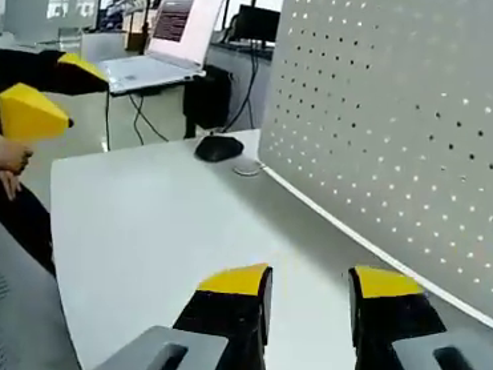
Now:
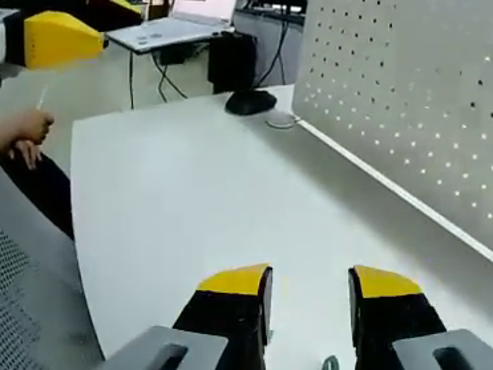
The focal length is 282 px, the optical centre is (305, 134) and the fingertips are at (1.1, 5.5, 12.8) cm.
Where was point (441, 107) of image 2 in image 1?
[395, 159]
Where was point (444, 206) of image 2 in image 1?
[398, 252]
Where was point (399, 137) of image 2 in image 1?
[355, 187]
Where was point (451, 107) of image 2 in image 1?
[404, 159]
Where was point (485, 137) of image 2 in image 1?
[436, 189]
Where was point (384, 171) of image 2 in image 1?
[342, 218]
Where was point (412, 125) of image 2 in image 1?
[368, 176]
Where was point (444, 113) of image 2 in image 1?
[398, 165]
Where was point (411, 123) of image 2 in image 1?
[367, 173]
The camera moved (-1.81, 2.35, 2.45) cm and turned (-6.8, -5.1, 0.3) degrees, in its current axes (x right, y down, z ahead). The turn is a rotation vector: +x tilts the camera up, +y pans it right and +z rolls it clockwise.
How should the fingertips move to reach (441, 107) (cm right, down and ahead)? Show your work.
In image 1: (395, 159)
Lens distortion: too large to triangulate
Estimated depth: about 28.9 cm
Right of the camera: about 15.3 cm
Down from the camera: about -3.1 cm
From the fingertips = (right, down, depth) - fingertips = (15.3, -3.1, 28.9) - (1.1, 5.5, 12.8) = (14.2, -8.6, 16.1) cm
Is that point where the fingertips would close? no
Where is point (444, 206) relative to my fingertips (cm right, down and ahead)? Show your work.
In image 1: (398, 252)
Lens distortion: too large to triangulate
Estimated depth: about 30.5 cm
Right of the camera: about 16.9 cm
Down from the camera: about 8.8 cm
From the fingertips = (right, down, depth) - fingertips = (16.9, 8.8, 30.5) - (1.1, 5.5, 12.8) = (15.8, 3.3, 17.7) cm
Is that point where the fingertips would close? no
